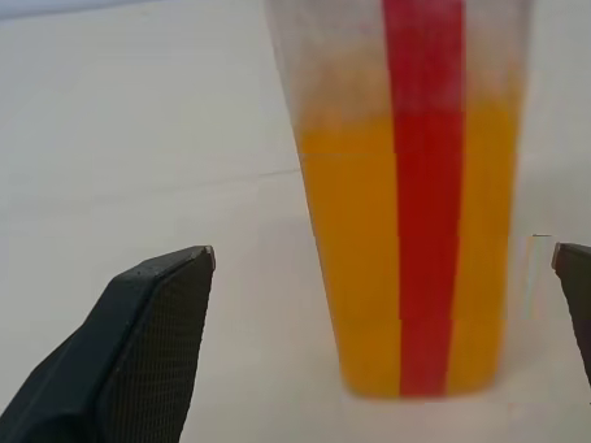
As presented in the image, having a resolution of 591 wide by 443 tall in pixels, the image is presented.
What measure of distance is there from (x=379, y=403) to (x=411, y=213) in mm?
56

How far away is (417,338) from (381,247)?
0.093ft

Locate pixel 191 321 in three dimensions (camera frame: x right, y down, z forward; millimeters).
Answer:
(-18, 17, 91)

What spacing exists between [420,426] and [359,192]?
0.064 metres

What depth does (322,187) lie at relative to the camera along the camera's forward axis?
0.353ft

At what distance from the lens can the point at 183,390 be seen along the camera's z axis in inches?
3.35

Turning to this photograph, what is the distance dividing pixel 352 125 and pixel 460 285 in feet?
0.151

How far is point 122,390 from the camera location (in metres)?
0.065

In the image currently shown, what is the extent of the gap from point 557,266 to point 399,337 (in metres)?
0.043

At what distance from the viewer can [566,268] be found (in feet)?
0.303

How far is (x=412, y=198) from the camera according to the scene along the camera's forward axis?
104 millimetres

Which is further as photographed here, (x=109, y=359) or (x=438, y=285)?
(x=438, y=285)

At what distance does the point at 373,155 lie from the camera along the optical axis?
3.98 inches

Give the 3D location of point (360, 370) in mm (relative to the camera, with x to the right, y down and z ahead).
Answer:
(17, 39, 133)

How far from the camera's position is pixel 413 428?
0.126m

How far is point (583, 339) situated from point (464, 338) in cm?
3.8

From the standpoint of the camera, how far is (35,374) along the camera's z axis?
0.217 ft

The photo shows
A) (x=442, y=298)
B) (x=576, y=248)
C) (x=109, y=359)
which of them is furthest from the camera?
(x=442, y=298)

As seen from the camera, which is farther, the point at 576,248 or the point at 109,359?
the point at 576,248

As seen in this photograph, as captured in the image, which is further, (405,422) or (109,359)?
(405,422)

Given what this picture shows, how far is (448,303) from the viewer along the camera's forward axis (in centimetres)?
11.8

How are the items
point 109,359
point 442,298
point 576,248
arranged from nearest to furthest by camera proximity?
point 109,359 < point 576,248 < point 442,298

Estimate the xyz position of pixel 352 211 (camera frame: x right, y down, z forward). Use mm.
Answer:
(12, -2, 108)
